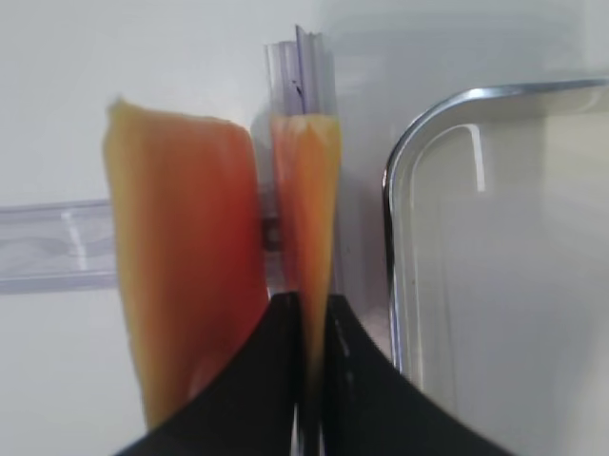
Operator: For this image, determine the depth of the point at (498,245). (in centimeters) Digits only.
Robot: 17.0
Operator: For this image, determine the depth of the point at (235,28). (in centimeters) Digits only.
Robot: 16.4
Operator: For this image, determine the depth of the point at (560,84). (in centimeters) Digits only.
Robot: 15.1
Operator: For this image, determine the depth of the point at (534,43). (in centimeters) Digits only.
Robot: 15.3
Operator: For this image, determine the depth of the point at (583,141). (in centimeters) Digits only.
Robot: 15.9
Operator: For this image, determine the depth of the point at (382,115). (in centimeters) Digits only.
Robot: 16.4
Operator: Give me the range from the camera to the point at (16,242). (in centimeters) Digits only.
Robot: 19.1
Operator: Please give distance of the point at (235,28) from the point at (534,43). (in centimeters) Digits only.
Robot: 10.0
